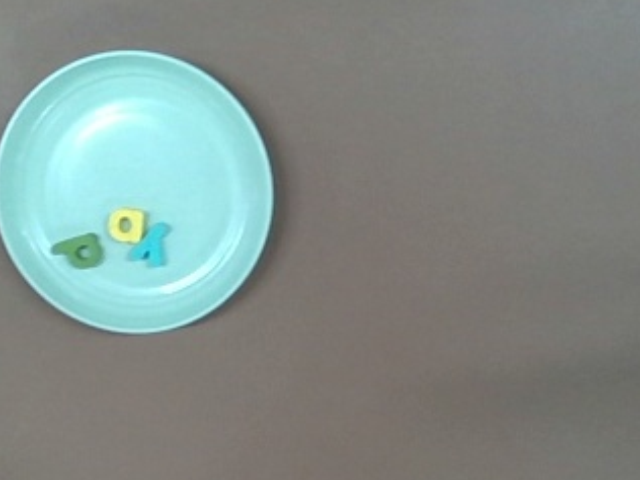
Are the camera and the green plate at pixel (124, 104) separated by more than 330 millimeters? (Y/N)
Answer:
Y
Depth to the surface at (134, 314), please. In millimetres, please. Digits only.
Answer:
569
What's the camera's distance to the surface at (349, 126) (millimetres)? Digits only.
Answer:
574
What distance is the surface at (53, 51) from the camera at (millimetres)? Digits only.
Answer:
553
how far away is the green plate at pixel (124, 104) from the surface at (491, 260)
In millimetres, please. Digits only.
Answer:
288
